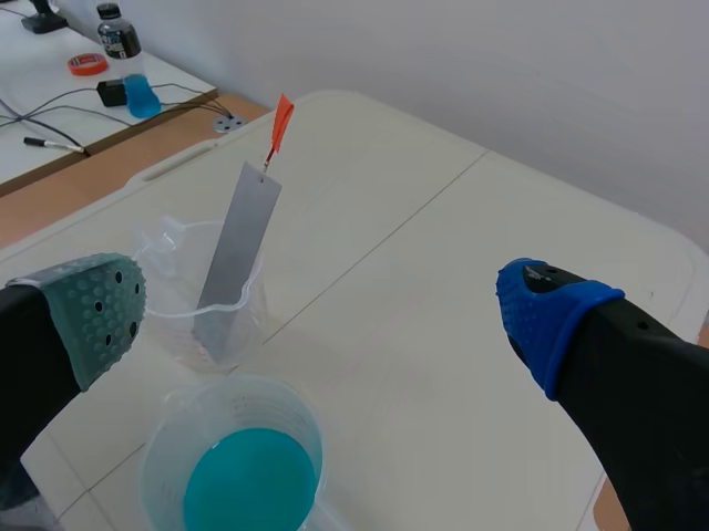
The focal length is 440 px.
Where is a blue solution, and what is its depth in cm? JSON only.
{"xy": [255, 481], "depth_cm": 27.2}
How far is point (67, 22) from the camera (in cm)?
134.8
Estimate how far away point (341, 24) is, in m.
0.75
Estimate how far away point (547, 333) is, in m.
0.09
